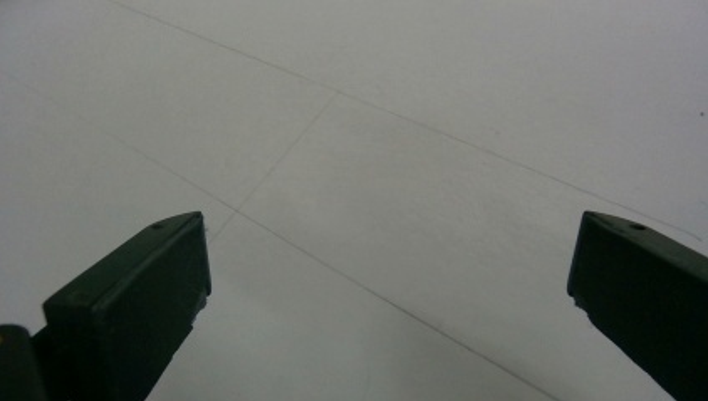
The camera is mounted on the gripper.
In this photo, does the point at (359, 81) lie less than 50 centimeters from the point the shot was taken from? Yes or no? yes
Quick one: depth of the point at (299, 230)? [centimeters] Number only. 17.5
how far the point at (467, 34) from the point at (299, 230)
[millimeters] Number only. 168
